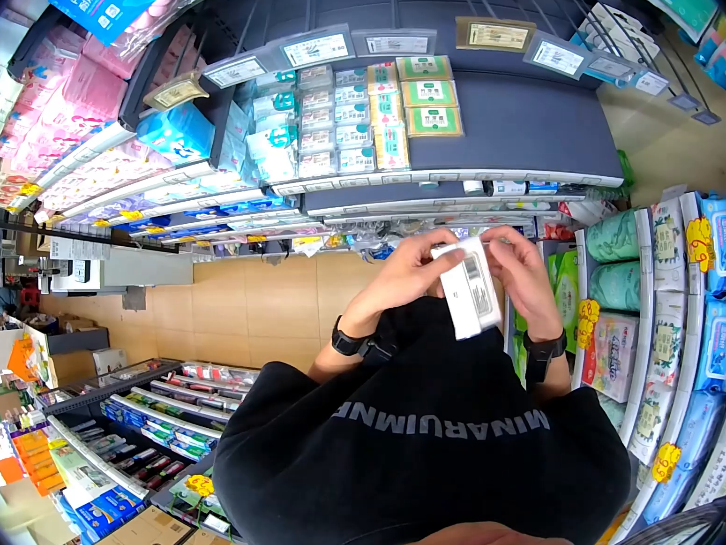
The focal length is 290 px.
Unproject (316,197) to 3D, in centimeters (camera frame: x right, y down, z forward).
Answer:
(-13.5, -22.0, 82.2)

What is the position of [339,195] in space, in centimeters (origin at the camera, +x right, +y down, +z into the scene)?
(-6.6, -21.9, 80.5)

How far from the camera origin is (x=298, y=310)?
175.0 cm

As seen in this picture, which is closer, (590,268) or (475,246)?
(475,246)

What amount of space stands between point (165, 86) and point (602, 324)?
1135 millimetres

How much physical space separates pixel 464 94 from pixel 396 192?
0.325m

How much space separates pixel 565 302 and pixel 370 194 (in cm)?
87.2

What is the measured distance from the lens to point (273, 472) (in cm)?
20.4

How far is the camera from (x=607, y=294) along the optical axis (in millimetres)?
635

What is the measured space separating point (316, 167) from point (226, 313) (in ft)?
4.921

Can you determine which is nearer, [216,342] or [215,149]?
[215,149]

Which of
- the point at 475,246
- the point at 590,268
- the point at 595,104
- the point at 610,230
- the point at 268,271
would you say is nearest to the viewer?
the point at 475,246

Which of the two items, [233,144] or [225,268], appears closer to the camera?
[233,144]

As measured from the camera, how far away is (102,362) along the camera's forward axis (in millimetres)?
1581

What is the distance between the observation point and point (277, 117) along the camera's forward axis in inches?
21.61

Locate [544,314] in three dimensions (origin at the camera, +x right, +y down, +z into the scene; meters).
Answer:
(0.243, 0.057, 0.331)

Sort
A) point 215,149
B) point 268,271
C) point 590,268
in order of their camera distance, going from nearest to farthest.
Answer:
point 215,149 < point 590,268 < point 268,271

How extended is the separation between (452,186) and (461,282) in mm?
488

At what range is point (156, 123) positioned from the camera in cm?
31.2

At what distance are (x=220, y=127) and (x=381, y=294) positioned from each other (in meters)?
0.416

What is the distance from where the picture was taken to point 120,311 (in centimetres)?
188.2

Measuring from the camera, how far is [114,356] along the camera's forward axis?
5.737ft

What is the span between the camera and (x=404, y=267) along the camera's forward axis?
0.335m
